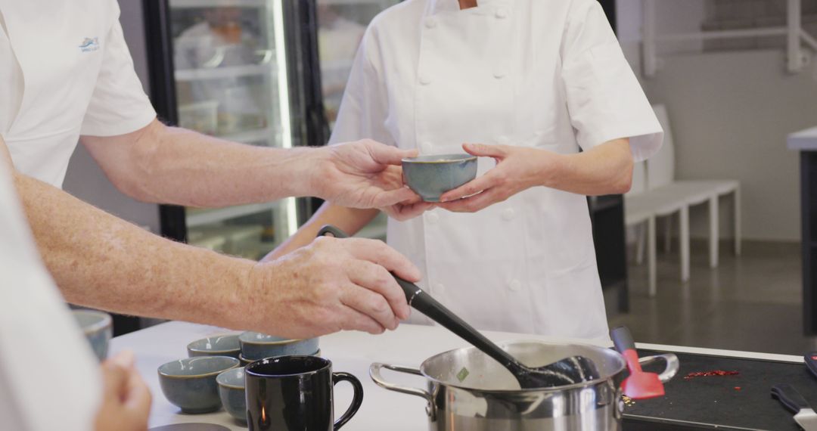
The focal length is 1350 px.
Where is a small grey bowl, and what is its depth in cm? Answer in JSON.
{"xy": [274, 346], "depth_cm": 179.3}
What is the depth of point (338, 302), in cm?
158.8
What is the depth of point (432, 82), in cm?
237.2
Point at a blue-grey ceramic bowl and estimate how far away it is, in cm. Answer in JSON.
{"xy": [194, 382], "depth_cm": 172.6}
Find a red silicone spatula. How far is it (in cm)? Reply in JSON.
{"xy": [636, 376], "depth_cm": 157.9}
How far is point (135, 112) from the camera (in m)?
2.246
